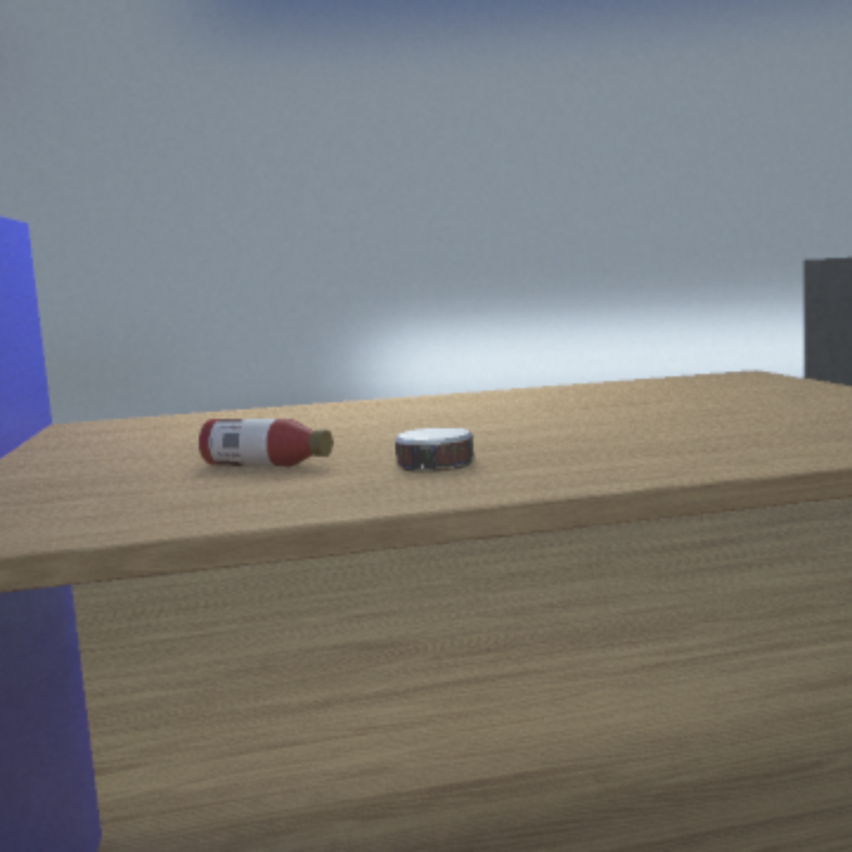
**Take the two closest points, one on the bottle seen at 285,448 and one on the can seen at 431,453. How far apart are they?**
~8 cm

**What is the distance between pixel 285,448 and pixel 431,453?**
~17 cm

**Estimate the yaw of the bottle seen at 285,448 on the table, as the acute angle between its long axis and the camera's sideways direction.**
~24 degrees

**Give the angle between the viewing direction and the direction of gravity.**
~81 degrees

